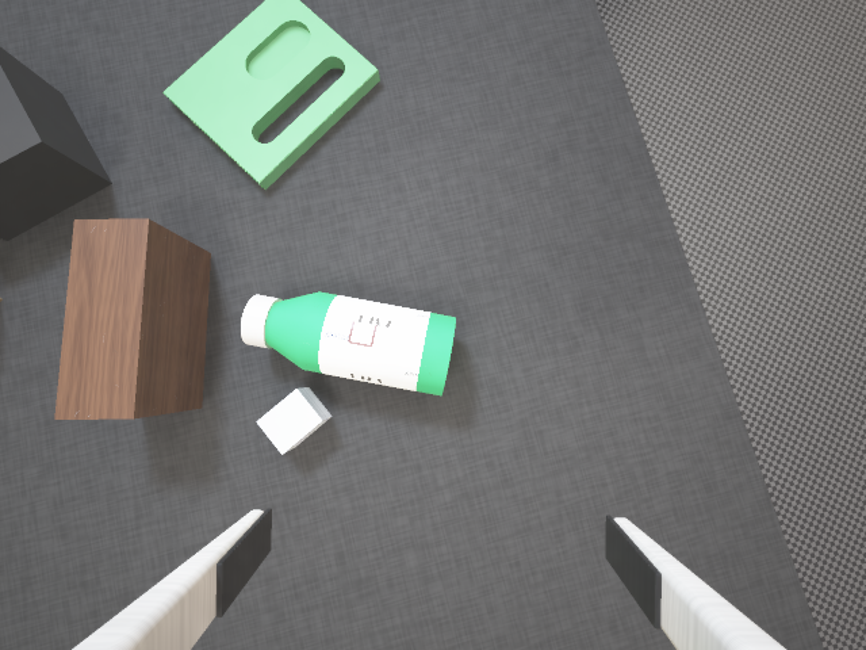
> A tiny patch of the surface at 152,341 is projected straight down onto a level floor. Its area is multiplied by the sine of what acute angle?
About 0 degrees.
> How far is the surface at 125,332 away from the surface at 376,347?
About 12.4 centimetres.
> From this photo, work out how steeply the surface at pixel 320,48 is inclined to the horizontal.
About 0 degrees.
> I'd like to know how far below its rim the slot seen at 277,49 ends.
About 0.5 centimetres.
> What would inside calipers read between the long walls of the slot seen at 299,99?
About 1.7 centimetres.
